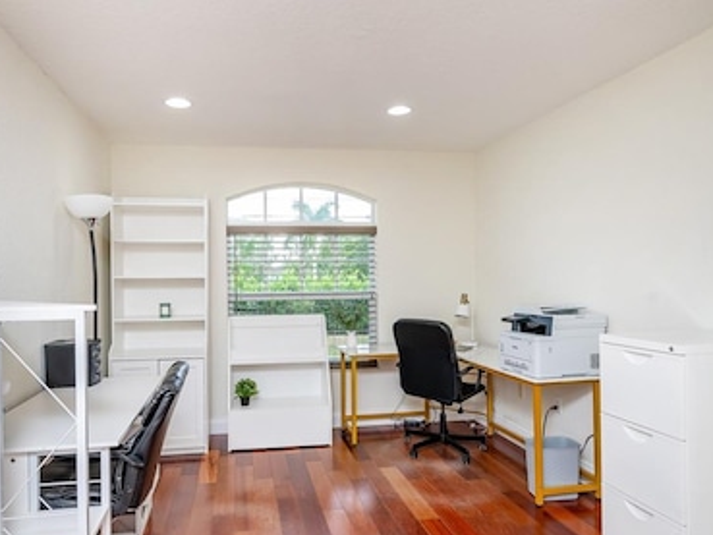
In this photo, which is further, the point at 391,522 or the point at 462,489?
the point at 462,489

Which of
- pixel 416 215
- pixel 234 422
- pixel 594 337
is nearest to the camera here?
pixel 594 337

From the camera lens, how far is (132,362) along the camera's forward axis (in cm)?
356

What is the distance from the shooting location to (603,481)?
240cm

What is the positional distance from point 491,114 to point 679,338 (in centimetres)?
204

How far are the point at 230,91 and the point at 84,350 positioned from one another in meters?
2.04

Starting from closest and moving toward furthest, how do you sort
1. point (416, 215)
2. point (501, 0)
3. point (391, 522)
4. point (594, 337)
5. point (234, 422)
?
1. point (501, 0)
2. point (391, 522)
3. point (594, 337)
4. point (234, 422)
5. point (416, 215)

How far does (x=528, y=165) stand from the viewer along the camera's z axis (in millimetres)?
3951

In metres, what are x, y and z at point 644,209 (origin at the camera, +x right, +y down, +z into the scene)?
(1.57, -0.31, 2.90)

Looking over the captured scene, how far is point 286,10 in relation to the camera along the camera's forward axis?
210 centimetres

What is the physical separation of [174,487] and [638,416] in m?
2.66

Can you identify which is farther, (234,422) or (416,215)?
(416,215)

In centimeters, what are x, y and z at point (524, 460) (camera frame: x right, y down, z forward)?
(120, 141, 366)

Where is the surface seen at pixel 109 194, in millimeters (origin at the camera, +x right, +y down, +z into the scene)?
(-2062, -605, 3947)

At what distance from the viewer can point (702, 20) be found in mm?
2413

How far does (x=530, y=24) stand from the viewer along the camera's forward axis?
233 centimetres

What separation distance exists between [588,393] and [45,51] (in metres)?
3.72

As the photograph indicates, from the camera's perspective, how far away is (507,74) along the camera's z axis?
115 inches

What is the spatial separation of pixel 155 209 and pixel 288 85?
182 centimetres

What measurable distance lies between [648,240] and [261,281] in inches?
114

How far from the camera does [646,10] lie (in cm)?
229

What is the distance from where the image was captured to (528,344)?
313cm
